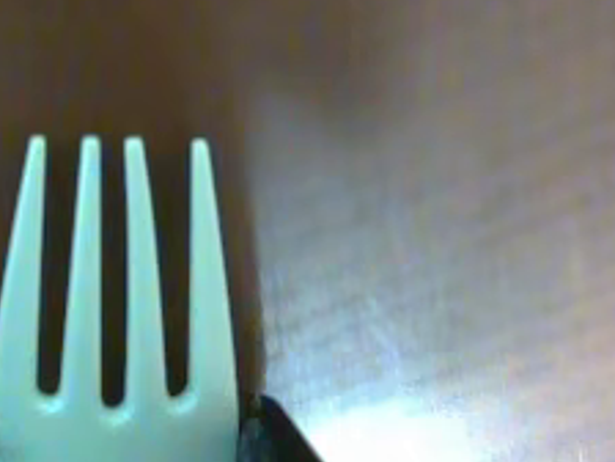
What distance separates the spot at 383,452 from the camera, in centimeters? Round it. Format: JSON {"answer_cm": 11}
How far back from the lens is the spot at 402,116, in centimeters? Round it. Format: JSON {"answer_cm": 9}
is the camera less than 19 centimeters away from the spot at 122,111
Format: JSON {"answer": true}
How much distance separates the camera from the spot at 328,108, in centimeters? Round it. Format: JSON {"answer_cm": 9}
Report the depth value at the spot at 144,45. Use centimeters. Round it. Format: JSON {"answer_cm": 8}
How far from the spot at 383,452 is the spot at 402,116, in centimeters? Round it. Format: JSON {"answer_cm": 4}
